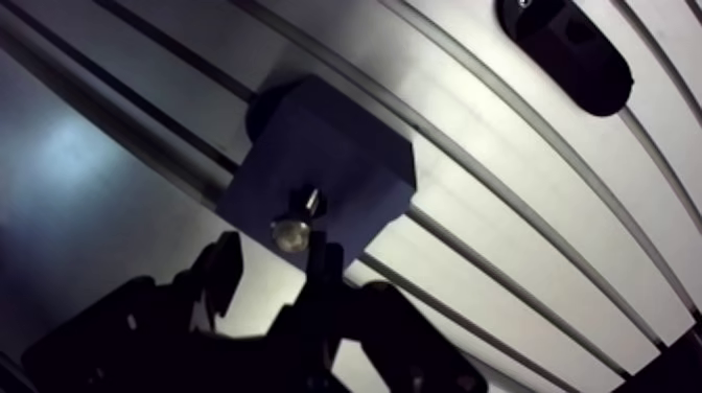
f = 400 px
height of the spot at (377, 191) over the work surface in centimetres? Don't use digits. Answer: seven centimetres
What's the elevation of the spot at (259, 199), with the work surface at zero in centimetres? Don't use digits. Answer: seven centimetres
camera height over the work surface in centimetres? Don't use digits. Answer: twenty-four centimetres
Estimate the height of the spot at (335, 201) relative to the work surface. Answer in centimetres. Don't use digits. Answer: seven centimetres
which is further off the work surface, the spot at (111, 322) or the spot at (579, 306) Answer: the spot at (111, 322)
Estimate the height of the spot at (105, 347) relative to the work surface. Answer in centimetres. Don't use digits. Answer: eighteen centimetres
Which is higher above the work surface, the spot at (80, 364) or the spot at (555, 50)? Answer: the spot at (80, 364)
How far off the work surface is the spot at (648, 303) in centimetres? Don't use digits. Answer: zero centimetres
